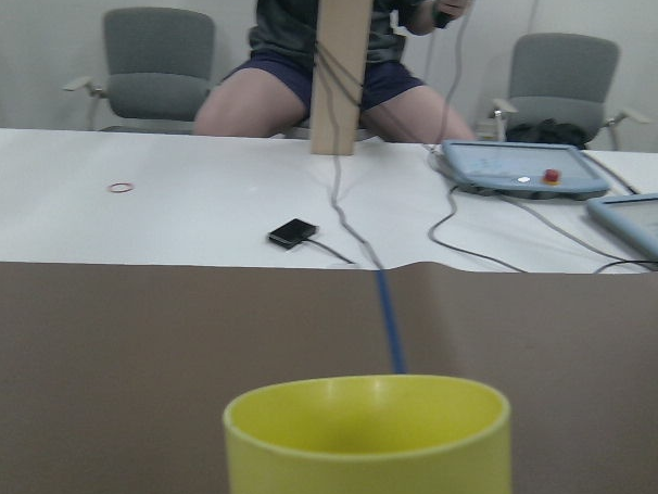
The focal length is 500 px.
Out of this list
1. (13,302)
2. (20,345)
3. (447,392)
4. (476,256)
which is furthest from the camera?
(476,256)

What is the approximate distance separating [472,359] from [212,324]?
0.224m

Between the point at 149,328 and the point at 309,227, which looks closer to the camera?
the point at 149,328

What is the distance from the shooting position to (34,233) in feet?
1.957

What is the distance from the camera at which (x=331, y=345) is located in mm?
424

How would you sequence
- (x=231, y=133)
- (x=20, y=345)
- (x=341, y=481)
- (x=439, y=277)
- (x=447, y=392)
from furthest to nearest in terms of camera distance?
(x=231, y=133) → (x=439, y=277) → (x=20, y=345) → (x=447, y=392) → (x=341, y=481)

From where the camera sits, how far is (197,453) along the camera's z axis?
0.325 m

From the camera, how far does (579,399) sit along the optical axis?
1.294 feet

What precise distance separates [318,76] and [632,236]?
54.6cm

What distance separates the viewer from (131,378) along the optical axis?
37.5 centimetres

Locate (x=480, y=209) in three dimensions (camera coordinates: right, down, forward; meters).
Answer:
(0.228, -0.057, 0.761)

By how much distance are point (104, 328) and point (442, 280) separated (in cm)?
32.7

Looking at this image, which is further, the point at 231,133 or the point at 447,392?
the point at 231,133

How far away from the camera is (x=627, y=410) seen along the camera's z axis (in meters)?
0.386

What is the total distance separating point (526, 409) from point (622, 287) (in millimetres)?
250

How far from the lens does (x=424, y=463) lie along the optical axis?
99mm

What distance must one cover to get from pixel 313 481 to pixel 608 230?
0.736 metres

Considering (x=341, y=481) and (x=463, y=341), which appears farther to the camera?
(x=463, y=341)

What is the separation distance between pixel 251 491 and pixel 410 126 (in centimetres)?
106.2

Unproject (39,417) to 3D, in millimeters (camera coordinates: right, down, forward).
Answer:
(-196, 115, 339)

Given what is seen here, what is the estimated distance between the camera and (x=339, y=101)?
88.2 centimetres

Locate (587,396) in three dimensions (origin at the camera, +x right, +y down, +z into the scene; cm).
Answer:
(20.5, 11.9, 39.8)

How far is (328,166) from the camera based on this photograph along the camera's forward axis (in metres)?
0.865
